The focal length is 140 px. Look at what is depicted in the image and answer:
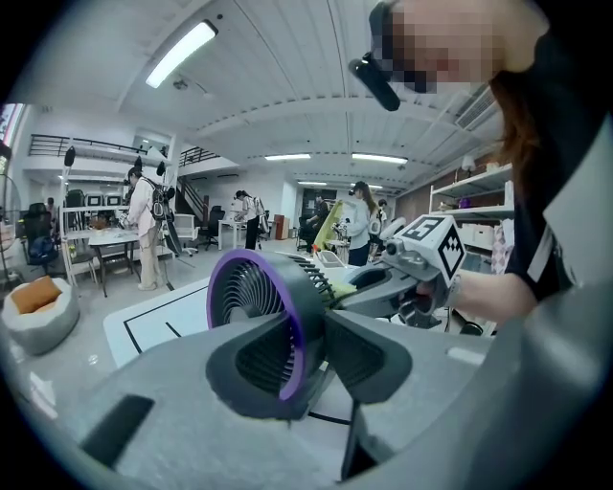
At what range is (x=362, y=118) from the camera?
201.6cm

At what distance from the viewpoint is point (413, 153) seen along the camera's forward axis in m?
2.781

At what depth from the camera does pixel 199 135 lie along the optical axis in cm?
240.8

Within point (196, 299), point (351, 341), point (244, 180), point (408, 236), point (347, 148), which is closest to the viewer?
point (351, 341)

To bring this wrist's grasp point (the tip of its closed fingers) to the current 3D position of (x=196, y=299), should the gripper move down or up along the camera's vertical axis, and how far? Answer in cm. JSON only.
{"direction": "down", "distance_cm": 9.5}

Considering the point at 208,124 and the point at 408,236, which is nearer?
the point at 408,236

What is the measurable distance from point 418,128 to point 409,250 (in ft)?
10.698

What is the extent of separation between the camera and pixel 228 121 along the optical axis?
7.114 feet

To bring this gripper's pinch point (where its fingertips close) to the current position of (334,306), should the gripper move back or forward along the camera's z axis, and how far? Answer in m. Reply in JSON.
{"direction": "forward", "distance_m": 0.044}

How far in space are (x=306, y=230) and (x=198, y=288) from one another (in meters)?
3.932

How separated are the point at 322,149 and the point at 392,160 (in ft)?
5.955

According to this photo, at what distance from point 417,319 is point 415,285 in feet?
0.207

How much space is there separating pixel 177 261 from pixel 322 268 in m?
3.059

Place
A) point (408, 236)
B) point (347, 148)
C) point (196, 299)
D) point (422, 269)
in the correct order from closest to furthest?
point (422, 269), point (408, 236), point (196, 299), point (347, 148)

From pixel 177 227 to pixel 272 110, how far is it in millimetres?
2790

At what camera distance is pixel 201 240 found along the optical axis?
11.167ft

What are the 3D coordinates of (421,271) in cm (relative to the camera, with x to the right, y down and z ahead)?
(13.3, 3.5, 14.0)

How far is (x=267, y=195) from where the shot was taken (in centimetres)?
488.1

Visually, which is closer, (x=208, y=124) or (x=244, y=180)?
(x=208, y=124)

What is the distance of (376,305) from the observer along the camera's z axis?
0.142 m

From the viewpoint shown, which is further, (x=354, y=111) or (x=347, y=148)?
(x=347, y=148)

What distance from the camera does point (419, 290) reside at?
0.473 feet

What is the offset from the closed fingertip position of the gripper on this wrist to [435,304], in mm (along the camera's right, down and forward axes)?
(151, 26, 26)

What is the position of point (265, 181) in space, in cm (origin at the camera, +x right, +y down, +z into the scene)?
(-145.4, -211.4, 481.1)

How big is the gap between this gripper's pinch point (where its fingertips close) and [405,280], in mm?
112

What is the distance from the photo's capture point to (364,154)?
280.9 cm

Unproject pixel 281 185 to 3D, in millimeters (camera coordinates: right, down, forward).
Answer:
(-888, -1927, 4765)
